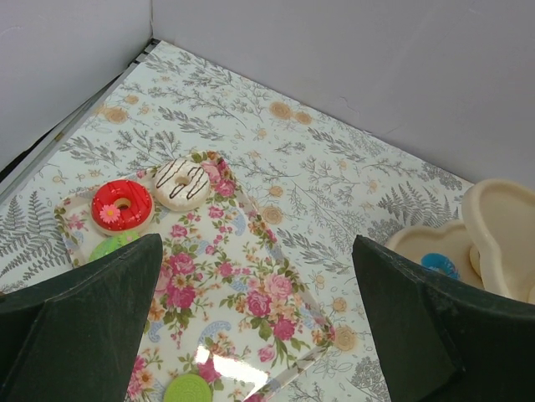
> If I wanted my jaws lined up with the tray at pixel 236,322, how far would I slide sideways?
Something like 25 mm to the left.
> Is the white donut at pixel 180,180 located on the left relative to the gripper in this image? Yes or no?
yes
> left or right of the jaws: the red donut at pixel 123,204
For the red donut at pixel 123,204, it's left.
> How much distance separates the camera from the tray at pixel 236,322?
It's roughly 361 mm from the lens.
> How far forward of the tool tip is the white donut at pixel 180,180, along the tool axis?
Around 201 mm to go.
